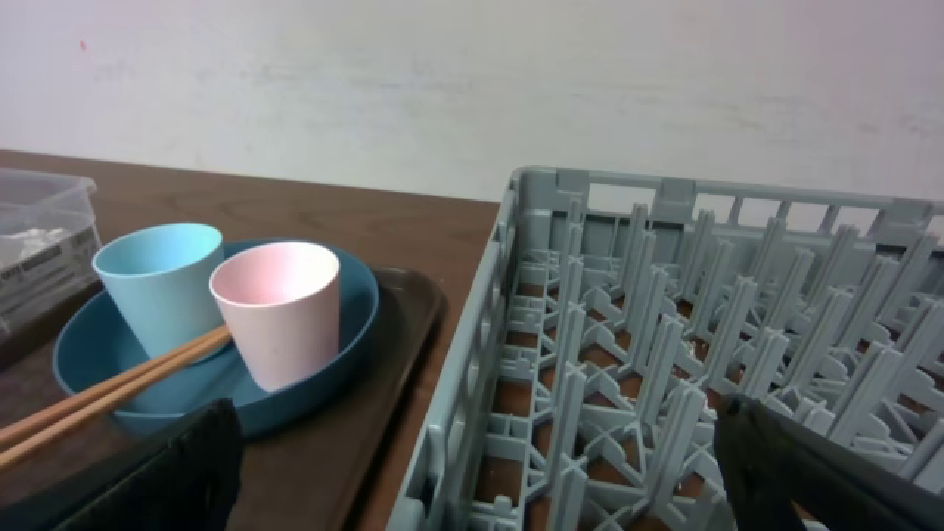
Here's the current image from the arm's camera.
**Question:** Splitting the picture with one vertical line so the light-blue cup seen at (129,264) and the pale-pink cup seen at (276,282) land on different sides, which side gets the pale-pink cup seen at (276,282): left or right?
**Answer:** Right

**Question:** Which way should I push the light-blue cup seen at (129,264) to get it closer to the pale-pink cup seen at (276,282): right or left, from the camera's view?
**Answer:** Right

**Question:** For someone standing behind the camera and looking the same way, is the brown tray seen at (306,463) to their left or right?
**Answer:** Left

